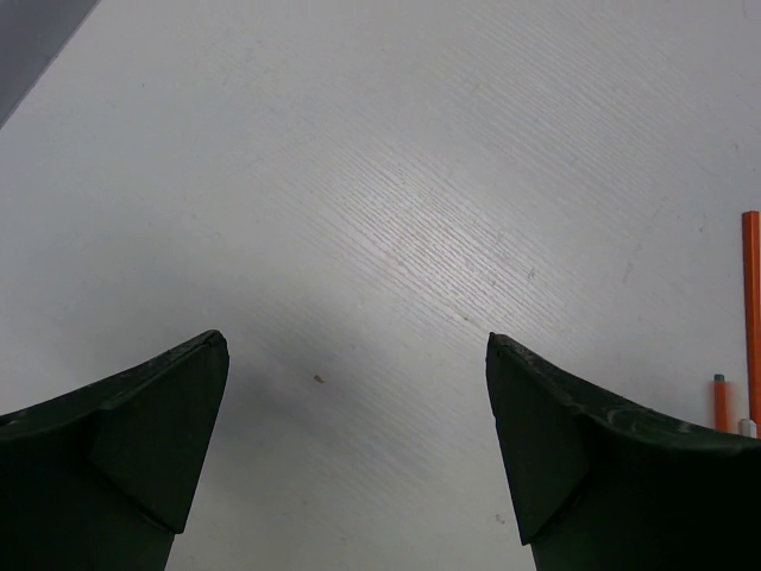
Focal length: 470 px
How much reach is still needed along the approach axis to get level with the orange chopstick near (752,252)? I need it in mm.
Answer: Still 132 mm.
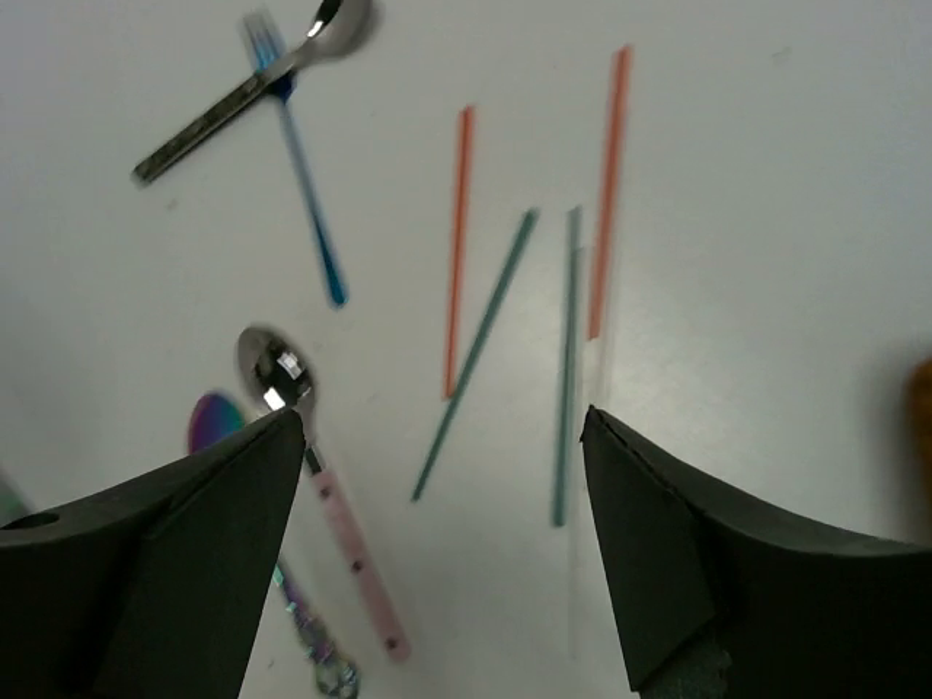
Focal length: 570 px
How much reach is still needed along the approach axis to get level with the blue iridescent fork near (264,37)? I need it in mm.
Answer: Still 349 mm.
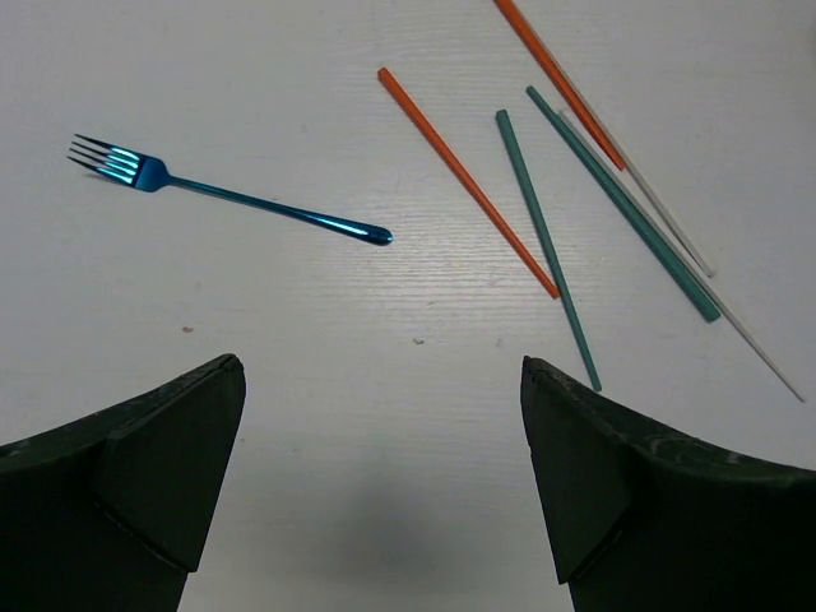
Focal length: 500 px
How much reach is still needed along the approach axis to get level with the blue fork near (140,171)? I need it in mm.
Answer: Still 198 mm.
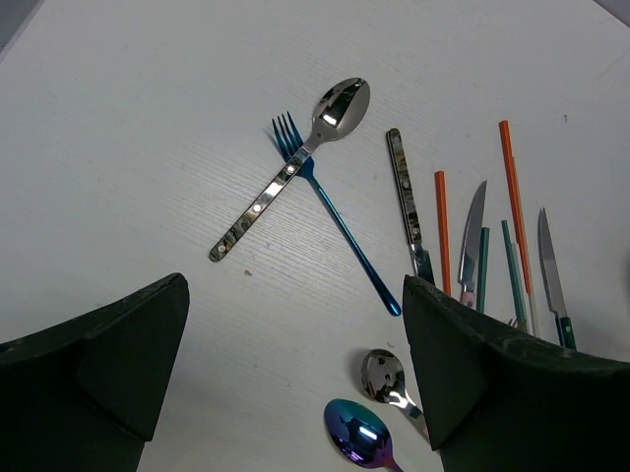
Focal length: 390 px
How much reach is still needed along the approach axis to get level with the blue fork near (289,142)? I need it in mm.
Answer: Still 213 mm.
